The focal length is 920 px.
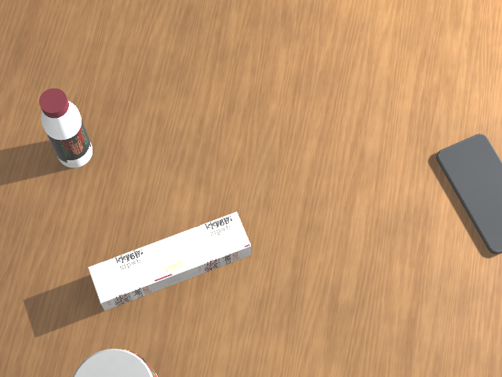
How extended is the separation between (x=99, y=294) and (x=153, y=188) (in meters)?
0.154

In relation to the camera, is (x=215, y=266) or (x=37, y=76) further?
(x=37, y=76)

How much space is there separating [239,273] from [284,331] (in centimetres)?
8.5

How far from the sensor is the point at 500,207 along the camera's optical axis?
1096mm

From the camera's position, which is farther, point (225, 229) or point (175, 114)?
point (175, 114)

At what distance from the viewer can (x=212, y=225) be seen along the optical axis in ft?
3.464

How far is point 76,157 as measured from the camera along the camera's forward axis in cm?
109.4

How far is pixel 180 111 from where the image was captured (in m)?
1.148

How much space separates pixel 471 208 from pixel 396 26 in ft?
0.866

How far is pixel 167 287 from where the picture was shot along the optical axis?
3.497 feet

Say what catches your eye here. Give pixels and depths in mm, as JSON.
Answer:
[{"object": "box", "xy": [169, 261], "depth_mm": 1040}]

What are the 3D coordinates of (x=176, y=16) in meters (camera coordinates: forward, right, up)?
(1.197, -0.097, 0.222)

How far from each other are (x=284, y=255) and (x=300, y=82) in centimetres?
22.8

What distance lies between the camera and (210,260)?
3.414 feet

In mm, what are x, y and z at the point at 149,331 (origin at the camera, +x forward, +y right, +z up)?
(1048, -115, -162)

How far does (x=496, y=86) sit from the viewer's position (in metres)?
1.164

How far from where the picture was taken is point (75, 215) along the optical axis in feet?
3.601

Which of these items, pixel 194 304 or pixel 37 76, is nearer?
pixel 194 304
